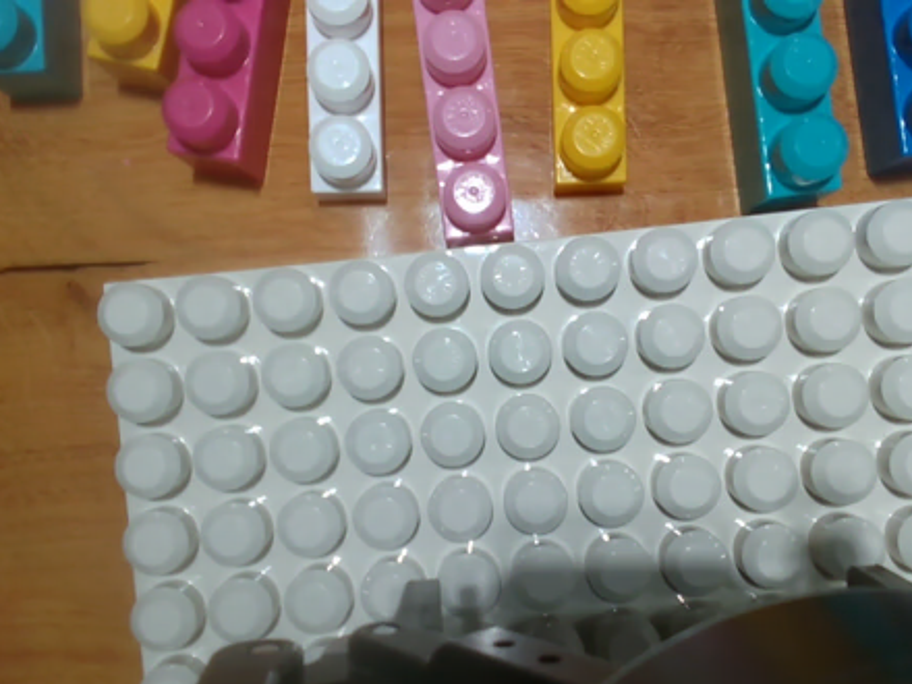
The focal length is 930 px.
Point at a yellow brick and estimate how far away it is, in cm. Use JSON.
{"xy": [585, 154], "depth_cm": 38.8}
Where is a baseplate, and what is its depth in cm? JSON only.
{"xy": [336, 600], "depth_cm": 38.4}
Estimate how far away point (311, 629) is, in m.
0.385
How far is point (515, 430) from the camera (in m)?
0.396
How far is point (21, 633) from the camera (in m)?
0.427
